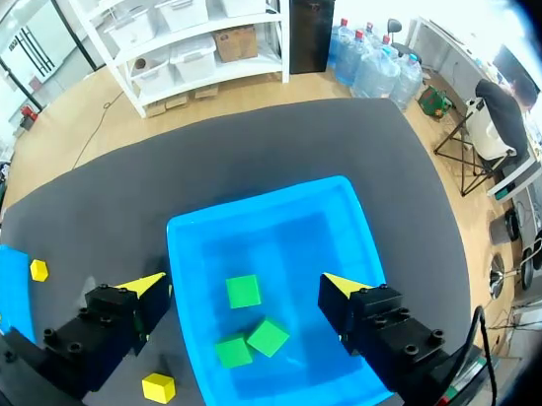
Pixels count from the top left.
Along the viewing direction, how far away is the point at [421, 205]? Use a full sentence.
Answer:
The picture puts the point at [421, 205] at a depth of 245 mm.
Is the point at [239, 216] out past 300 mm from the camera?
Answer:
nope
What's the 3D distance the point at [277, 169] to the point at [421, 205]? Use a full sentence.
Answer:
In the real scene, the point at [277, 169] and the point at [421, 205] are separated by 215 mm, point to point.
Relative to the camera, is the point at [223, 57] nearer than the point at [277, 169]?
Answer:
nope
Is the point at [258, 81] or the point at [215, 120] the nearer one? Use a full sentence.
Answer:
For the point at [258, 81] versus the point at [215, 120], closer to the camera is the point at [215, 120].
Estimate the camera's range to the point at [151, 240]. Use a full sentence.
Answer:
The scene depth at the point at [151, 240] is 234 mm.
How far is the point at [223, 57] located from the point at [215, 120]? Use a full sentence.
Answer:
The real-world distance between the point at [223, 57] and the point at [215, 120] is approximately 1286 mm.
Please determine how far apart the point at [151, 240] and the point at [239, 216] are. Use a full sentence.
Answer:
The distance separating the point at [151, 240] and the point at [239, 216] is roughly 144 mm.
